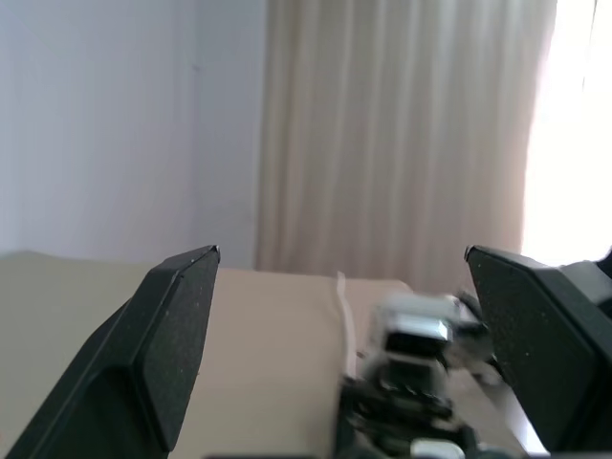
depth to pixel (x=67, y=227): 859 mm
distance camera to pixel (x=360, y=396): 256 mm
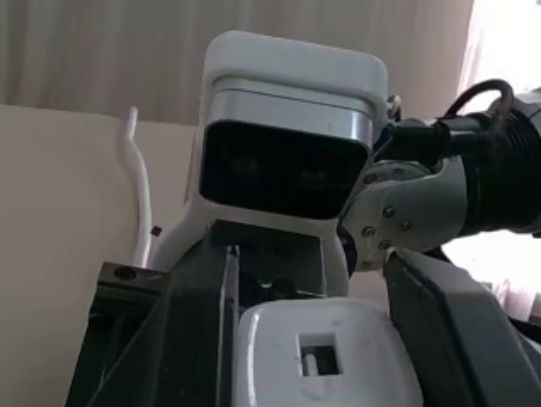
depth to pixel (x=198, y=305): 78 mm
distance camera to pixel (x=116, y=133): 559 mm
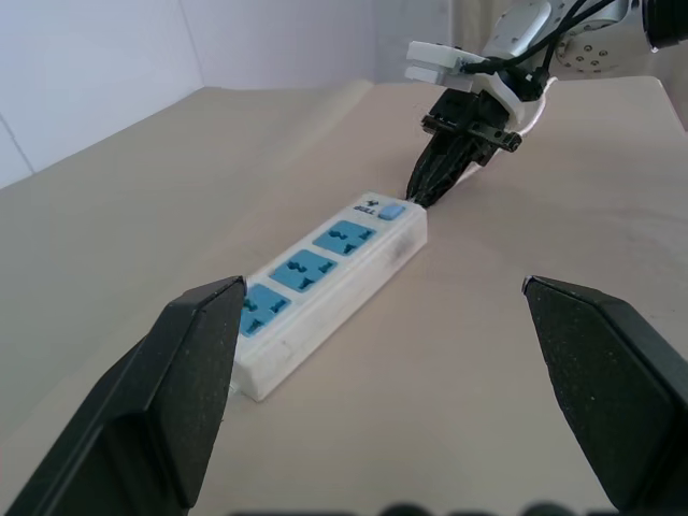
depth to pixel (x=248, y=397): 229 mm
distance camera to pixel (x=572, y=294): 83 mm
